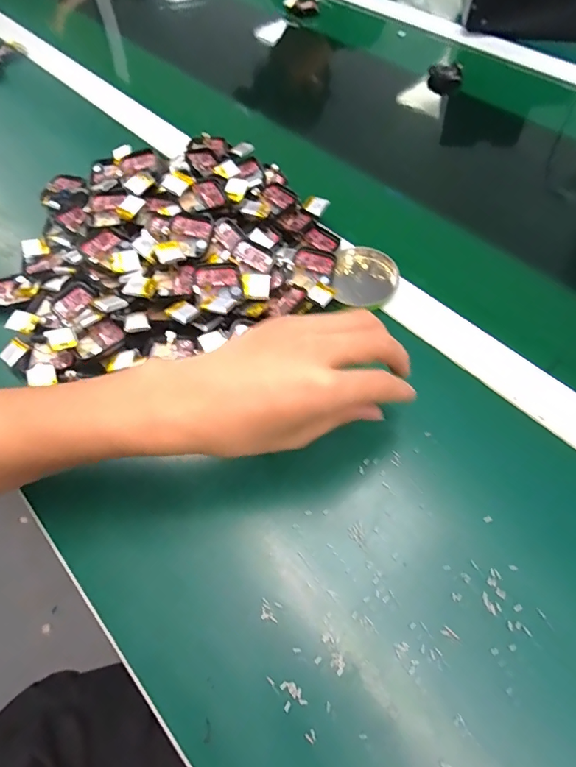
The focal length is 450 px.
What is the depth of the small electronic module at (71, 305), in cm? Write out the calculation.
Opposite edges: (55, 316), (89, 285)
Physical size ~ 3.8 cm
Apparent size = sqrt((89 - 55)**2 + (316 - 285)**2) = 46 px
Depth = focal length * physical size / apparent size = 450 * 3.8 / 46 = 37.2 cm
